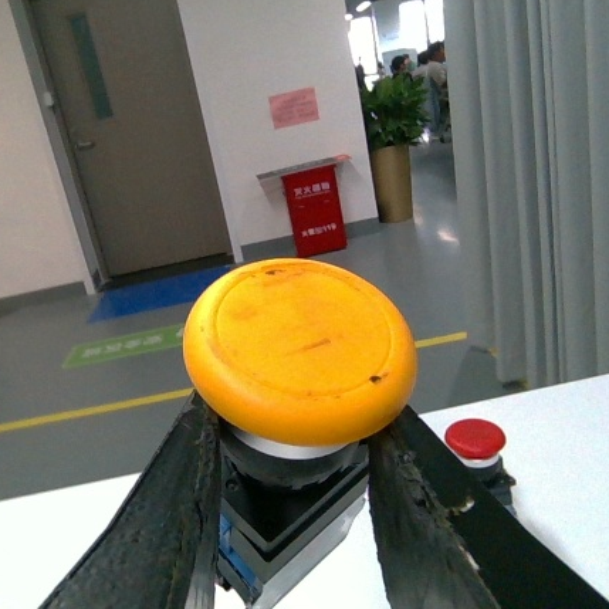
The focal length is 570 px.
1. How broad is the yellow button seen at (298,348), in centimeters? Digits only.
3.6
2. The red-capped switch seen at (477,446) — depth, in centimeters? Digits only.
37.0
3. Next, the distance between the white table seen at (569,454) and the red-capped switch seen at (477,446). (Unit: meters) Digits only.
0.142
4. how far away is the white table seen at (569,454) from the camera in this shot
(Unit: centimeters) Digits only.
45.2
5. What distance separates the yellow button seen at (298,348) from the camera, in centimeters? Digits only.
8.4
